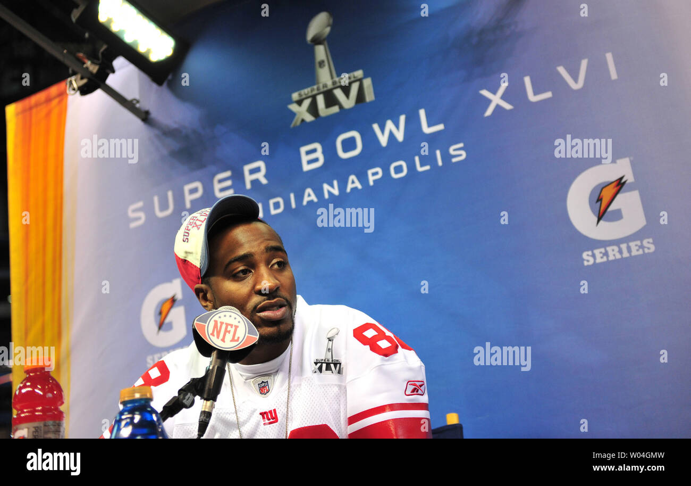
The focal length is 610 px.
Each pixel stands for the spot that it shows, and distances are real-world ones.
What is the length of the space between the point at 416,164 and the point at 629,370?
1117 mm

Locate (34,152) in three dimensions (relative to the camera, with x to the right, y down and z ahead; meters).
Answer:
(-1.69, -0.49, 3.33)

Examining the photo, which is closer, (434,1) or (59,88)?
(434,1)

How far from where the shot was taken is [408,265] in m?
2.51

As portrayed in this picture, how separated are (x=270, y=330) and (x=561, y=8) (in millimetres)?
1803

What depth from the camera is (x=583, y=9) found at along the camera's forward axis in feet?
8.03

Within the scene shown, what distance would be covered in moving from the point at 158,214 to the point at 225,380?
1540 mm

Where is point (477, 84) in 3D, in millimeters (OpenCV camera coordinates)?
(542, -647, 2510)

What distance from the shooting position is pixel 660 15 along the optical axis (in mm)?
2357

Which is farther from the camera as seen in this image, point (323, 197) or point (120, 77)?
point (120, 77)

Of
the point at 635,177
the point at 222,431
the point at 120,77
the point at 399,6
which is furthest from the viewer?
the point at 120,77

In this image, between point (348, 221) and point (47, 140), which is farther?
point (47, 140)

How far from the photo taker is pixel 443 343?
2400mm

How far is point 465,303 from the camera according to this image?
94.1 inches

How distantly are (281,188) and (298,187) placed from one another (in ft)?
0.28

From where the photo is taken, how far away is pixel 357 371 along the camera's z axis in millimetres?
1604

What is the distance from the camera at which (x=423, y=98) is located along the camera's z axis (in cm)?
258

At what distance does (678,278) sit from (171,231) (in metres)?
2.18

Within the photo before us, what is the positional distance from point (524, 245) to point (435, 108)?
2.22 ft

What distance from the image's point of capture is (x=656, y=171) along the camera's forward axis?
2.27 m

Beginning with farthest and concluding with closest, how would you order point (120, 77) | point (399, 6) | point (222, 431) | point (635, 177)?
point (120, 77), point (399, 6), point (635, 177), point (222, 431)

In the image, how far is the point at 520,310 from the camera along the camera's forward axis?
2314mm

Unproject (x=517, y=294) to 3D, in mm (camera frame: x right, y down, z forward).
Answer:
(657, 196, 2330)
